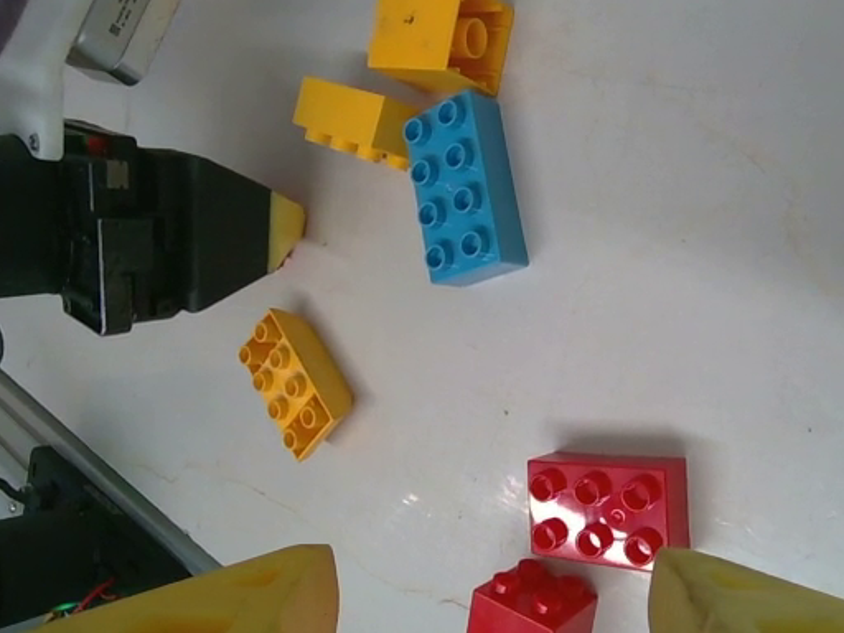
### How far to the side of the end effector does the yellow lego at (442, 28) lie, in millimetres? Tell me briefly.
Something like 17 mm left.

### What's the left-right separation from the fingertips to the blue brick at (457, 140), in millimetres? Tell me briefly.
Roughly 13 mm left.

### how far away is the yellow lego at (442, 28) from the camera in this shot
Give it in millimetres. Tell me briefly.
It's 217 mm away.

### Tell me the sideways offset of the red lego at (529, 617) relative to the end effector. Give it in millimetres. Tell me briefly.
It comes to 12 mm right.

